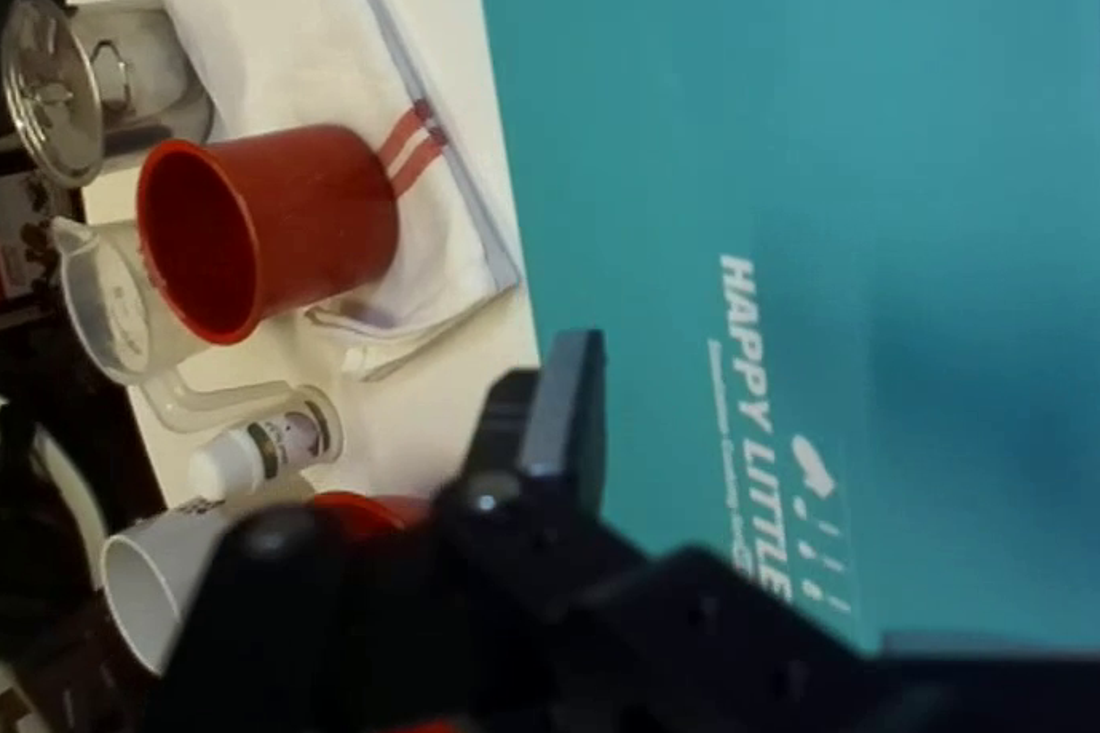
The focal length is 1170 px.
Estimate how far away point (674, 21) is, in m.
0.198
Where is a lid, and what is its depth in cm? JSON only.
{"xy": [826, 16], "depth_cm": 16.9}
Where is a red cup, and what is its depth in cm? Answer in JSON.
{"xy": [315, 209], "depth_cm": 50.4}
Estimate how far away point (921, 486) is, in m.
0.178
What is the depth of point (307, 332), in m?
0.612
